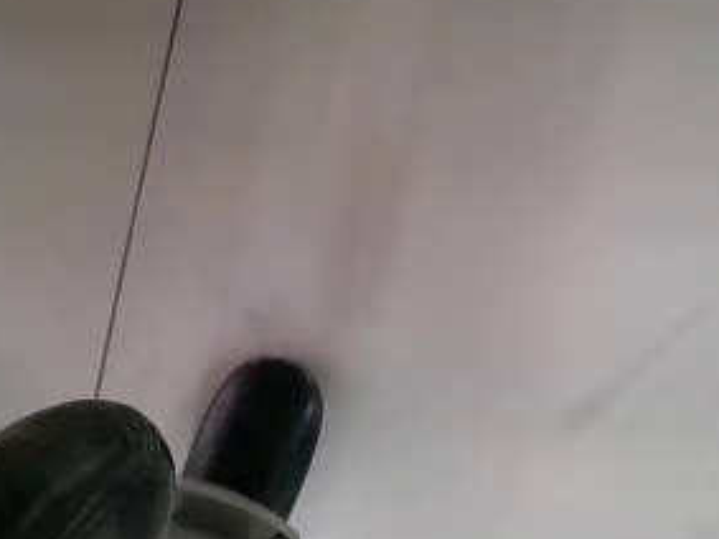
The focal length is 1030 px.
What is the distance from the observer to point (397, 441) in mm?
629

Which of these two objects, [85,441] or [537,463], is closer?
[85,441]

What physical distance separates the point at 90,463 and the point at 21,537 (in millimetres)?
14

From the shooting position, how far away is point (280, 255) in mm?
623

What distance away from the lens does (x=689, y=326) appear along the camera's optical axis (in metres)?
0.635

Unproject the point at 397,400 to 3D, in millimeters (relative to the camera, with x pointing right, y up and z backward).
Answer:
(23, -81, -628)

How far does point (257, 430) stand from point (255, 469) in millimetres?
22

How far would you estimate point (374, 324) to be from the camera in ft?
2.053

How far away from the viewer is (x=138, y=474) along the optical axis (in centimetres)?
9.2

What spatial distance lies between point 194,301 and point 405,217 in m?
0.137

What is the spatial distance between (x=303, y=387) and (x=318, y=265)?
0.244ft

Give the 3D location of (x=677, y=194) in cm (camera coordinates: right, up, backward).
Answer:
(19.6, 4.6, -63.3)

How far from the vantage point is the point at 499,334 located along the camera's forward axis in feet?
2.066

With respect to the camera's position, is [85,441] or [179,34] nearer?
[85,441]

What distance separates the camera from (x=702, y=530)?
2.099ft

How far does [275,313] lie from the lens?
623 millimetres

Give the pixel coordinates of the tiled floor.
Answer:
[575, 100]
